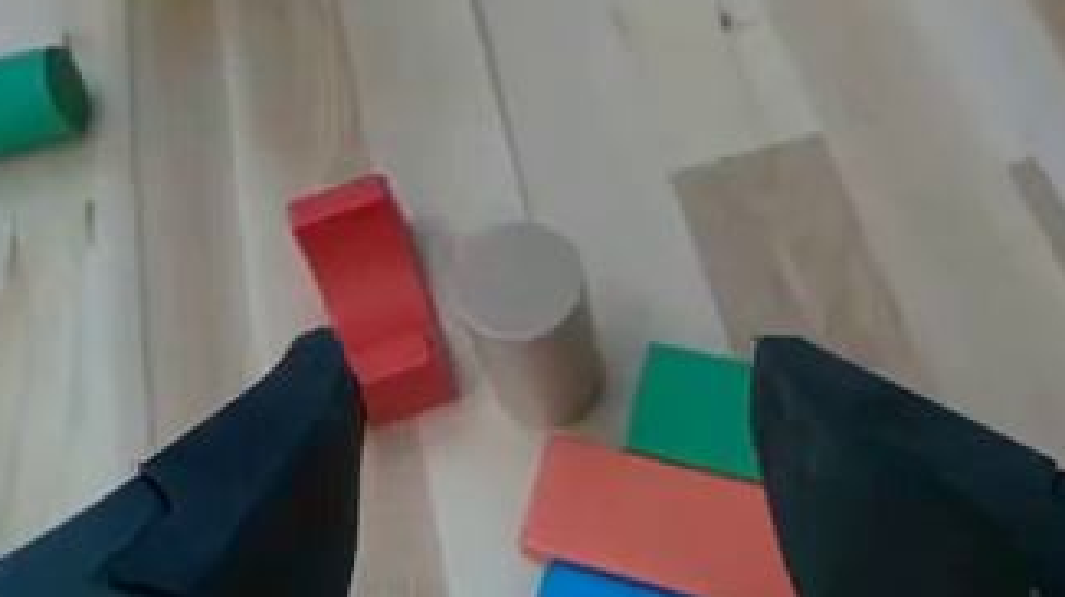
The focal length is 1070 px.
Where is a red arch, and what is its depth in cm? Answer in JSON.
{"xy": [378, 290], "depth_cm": 30.0}
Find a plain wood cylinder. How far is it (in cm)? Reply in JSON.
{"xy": [519, 319], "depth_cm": 23.6}
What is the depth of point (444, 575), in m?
0.270
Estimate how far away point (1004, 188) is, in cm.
29.5
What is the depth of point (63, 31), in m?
0.393
